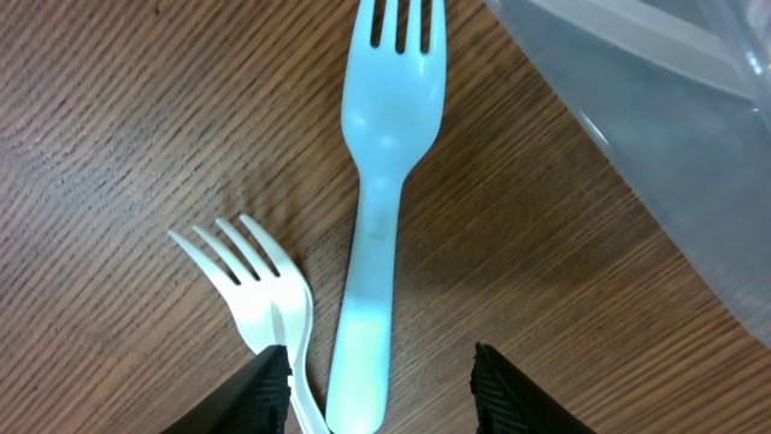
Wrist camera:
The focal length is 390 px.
how much to move the arm left or right and up or down so it lines up with the light blue fork at <394, 82>
That's 0.3 cm to the right and 6.0 cm up.
Left or right of the claw is the white fork at <269, 301>?
Left for the white fork at <269, 301>.
I'd like the distance from the camera to the light blue fork at <394, 82>.
9.7 cm, roughly.
Is the white fork at <269, 301> still farther away than 1 cm along the line the tool tip is pointing?
Yep
